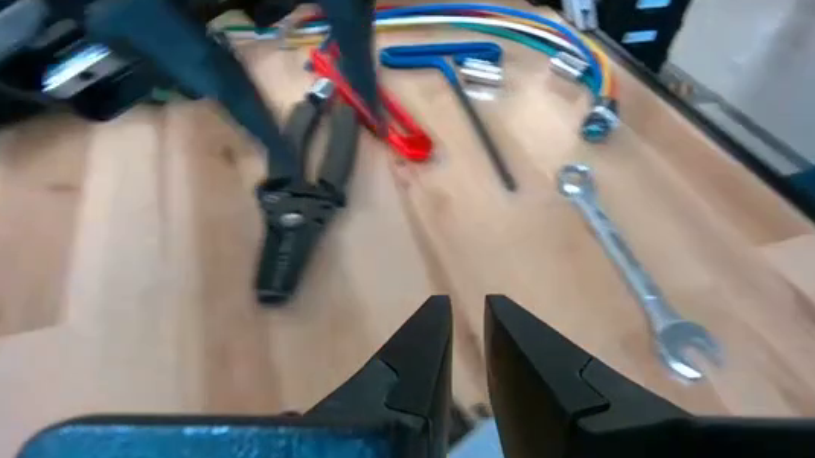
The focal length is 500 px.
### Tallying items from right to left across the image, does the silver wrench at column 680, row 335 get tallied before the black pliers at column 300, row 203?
Yes.

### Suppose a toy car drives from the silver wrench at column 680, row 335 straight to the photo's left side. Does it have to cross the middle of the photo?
Yes.

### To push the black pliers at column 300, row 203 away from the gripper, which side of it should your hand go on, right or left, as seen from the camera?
Right.

